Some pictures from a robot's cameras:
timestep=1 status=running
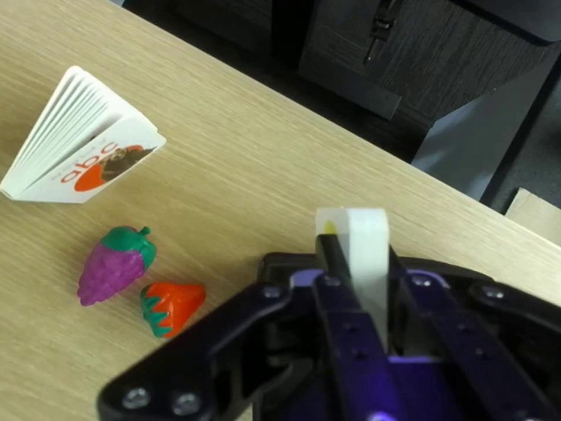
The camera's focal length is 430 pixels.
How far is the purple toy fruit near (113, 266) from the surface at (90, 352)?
Close to 98 mm.
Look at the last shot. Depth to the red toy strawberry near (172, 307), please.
Estimated at 326 mm.
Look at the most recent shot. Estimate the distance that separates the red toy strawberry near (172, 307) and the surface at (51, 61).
Somewhere around 232 mm.
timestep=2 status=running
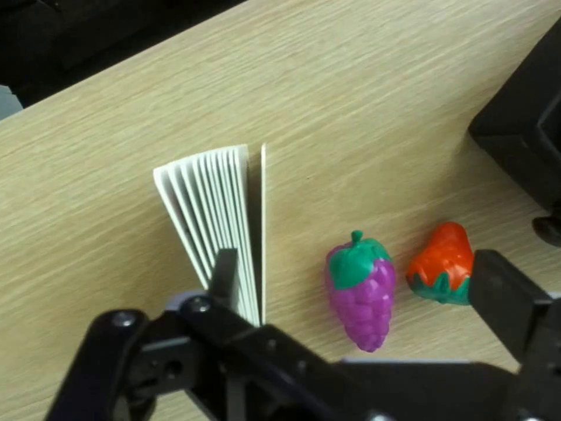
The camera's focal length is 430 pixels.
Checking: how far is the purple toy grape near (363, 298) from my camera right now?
That's 250 mm.
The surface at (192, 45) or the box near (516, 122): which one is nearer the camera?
It's the box near (516, 122).
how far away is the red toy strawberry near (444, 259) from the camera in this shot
Approximately 257 mm.
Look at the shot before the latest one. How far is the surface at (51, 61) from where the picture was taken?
362 mm from the camera.
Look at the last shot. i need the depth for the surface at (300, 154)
Around 279 mm.
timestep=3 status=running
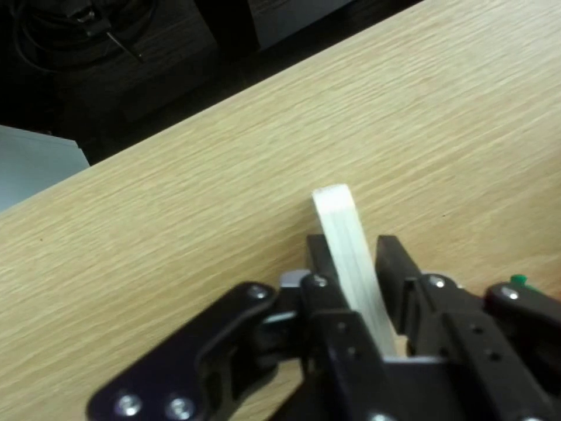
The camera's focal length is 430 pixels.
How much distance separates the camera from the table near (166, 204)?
253 mm.
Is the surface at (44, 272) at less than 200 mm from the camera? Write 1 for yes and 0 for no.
0
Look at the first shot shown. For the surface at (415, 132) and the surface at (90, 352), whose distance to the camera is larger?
The surface at (415, 132) lies farther out.
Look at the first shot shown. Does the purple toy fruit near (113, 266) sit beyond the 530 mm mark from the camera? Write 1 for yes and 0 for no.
0
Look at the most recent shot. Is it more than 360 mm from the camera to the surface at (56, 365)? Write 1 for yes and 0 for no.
0
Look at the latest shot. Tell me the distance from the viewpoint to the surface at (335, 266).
Depth: 152 mm.
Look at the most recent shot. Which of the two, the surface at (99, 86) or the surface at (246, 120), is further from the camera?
It would be the surface at (99, 86).
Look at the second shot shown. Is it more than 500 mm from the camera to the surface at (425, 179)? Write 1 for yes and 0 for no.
0
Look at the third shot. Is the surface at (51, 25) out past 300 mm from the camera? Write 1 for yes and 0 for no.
1
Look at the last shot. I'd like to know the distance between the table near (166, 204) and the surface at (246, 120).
Just about 69 mm.
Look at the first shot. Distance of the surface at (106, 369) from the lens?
Depth: 364 mm.
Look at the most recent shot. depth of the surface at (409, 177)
Around 247 mm.
